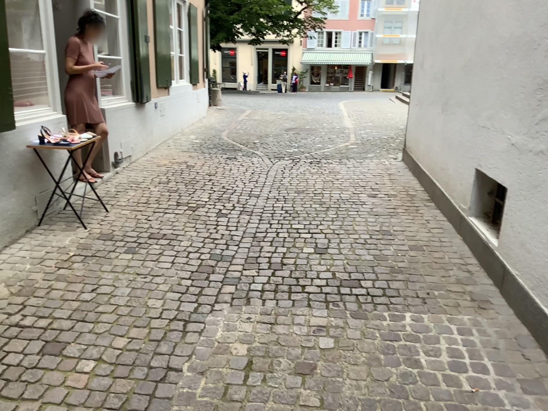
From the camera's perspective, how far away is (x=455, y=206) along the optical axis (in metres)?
3.77

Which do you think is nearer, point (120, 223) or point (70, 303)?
point (70, 303)

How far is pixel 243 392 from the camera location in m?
1.97

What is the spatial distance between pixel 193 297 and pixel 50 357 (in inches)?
33.0

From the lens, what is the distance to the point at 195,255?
330 cm

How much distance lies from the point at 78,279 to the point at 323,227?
1.93m

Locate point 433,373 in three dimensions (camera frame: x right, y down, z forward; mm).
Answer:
(728, 762, 2098)

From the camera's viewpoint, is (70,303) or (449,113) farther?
(449,113)

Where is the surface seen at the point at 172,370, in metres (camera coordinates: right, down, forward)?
(-0.47, 0.76, 2.11)

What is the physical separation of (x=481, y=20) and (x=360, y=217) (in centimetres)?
178

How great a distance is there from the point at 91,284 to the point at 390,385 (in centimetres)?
186

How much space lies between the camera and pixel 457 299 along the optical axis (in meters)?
2.71

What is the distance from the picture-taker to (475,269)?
122 inches

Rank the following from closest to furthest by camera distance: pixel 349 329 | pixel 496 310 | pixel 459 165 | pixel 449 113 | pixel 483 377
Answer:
pixel 483 377, pixel 349 329, pixel 496 310, pixel 459 165, pixel 449 113

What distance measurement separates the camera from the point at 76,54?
4.41 m

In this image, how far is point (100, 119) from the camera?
4.73m

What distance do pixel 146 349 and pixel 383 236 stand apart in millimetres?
2102

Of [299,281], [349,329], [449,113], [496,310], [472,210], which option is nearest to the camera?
[349,329]

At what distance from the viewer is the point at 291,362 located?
7.12 feet

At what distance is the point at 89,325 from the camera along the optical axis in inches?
95.2

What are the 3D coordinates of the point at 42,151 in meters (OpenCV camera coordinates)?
(-1.80, -0.42, 3.56)

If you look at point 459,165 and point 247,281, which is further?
point 459,165

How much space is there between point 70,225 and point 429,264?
279 cm
